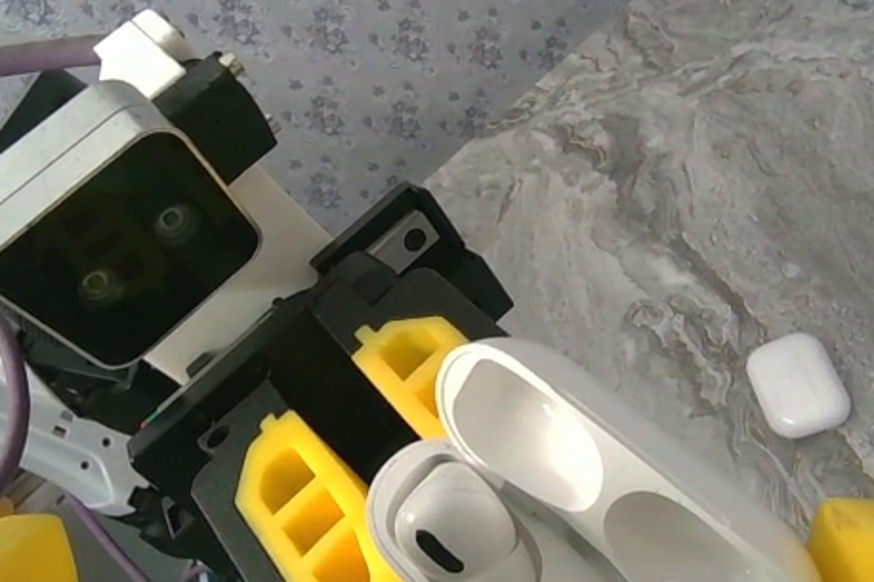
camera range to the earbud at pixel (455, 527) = 10cm
